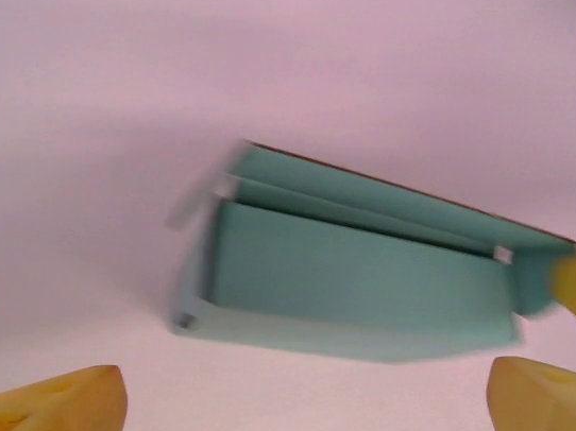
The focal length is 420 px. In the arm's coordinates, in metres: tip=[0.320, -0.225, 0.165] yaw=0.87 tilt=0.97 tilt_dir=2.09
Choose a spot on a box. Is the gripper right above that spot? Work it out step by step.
Box: at (348, 283)
Spot straight below the gripper: (170, 404)
Offset right in the picture ≈ 0.043 m
Offset up in the picture ≈ 0.042 m
Picture right, in the arm's axes = (cos(yaw), sin(yaw)) = (cos(0.87), sin(0.87)) = (0.645, 0.764)
Picture up, in the arm's axes = (-sin(yaw), cos(yaw)) = (-0.764, 0.645)
Move = offset right × picture right + offset up × picture up = 0.043 × (0.645, 0.764) + 0.042 × (-0.764, 0.645) = (-0.004, 0.060) m
Target = tip + move = (0.320, -0.225) + (-0.004, 0.060) = (0.316, -0.165) m
Length of the move = √((-0.004)² + 0.060²) = 0.060 m
Lined up (within 0.02 m)? 0.060 ≥ 0.02, so no
